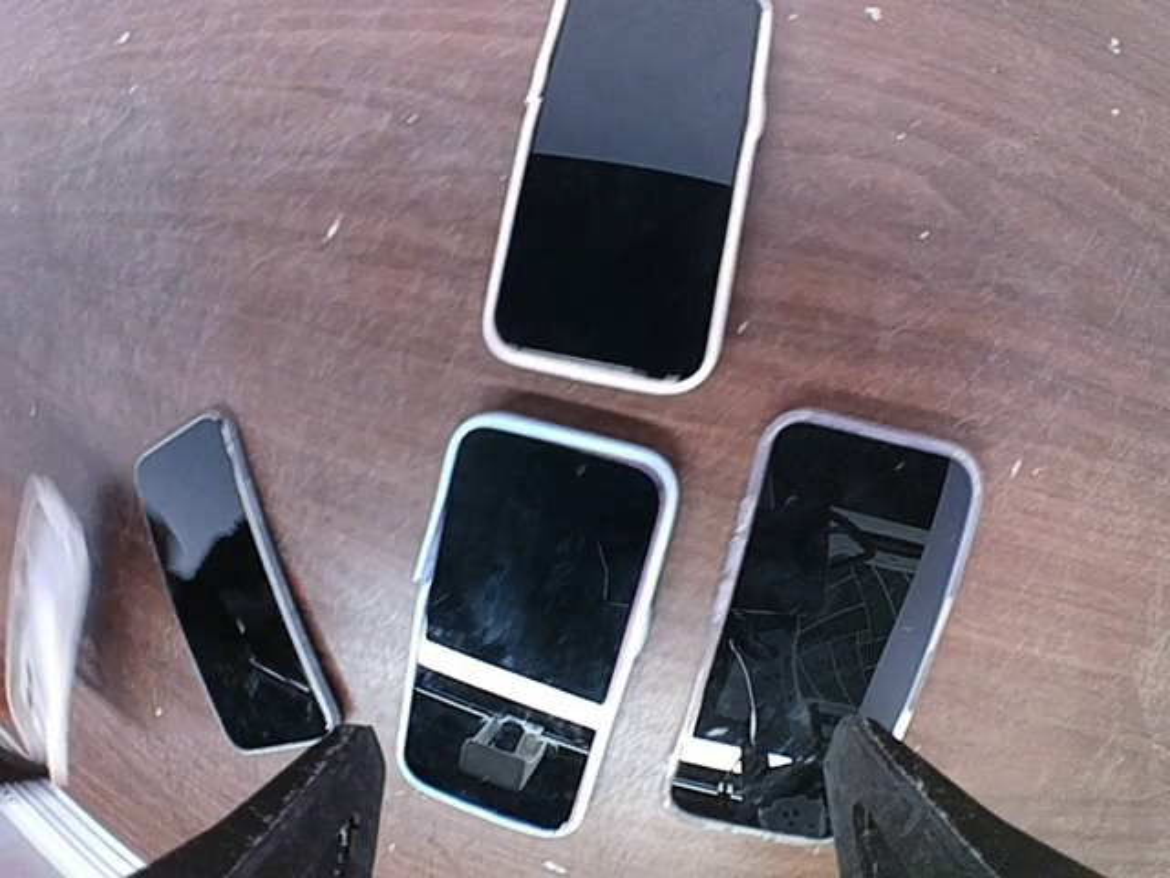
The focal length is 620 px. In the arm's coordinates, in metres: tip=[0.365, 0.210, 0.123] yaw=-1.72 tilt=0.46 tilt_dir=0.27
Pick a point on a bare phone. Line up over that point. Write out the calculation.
Bare phone: pixel (860, 513)
Going straight down, the gripper lands at: (670, 600)
Offset right in the image ≈ 0.060 m
Offset up in the image ≈ 0.029 m
Image right, in the arm's axes = (cos(yaw), sin(yaw)) = (cos(-1.72), sin(-1.72)) = (-0.149, -0.989)
Image up, in the arm's axes = (-sin(yaw), cos(yaw)) = (0.989, -0.149)
Move = offset right × image right + offset up × image up = 0.060 × (-0.149, -0.989) + 0.029 × (0.989, -0.149) = (0.020, -0.064) m
Target = tip + move = (0.365, 0.210) + (0.020, -0.064) = (0.385, 0.146) m
Length of the move = √(0.020² + (-0.064)²) = 0.067 m
Already lined up (within 0.02 m)? 0.067 ≥ 0.02, so no
